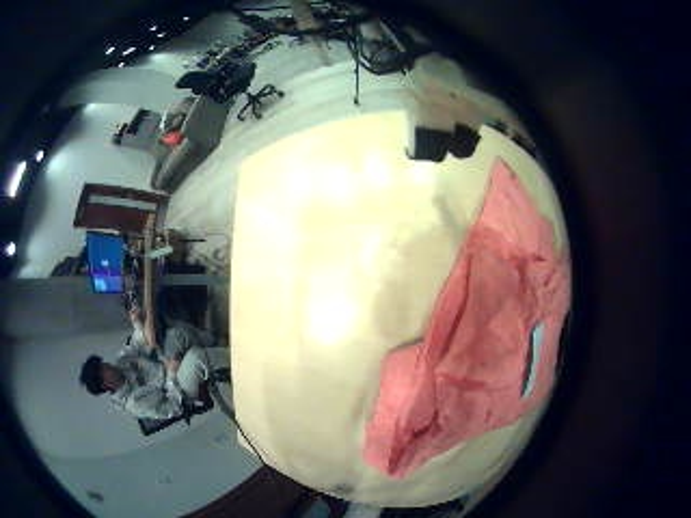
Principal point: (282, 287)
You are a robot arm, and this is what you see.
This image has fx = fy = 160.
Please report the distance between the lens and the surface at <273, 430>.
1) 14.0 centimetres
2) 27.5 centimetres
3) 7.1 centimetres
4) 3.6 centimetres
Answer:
2) 27.5 centimetres
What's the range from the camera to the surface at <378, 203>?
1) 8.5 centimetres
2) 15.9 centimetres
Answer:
2) 15.9 centimetres
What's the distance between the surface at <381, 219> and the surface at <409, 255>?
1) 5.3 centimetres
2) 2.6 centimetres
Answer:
1) 5.3 centimetres
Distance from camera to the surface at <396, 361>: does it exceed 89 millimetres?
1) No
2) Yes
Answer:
2) Yes
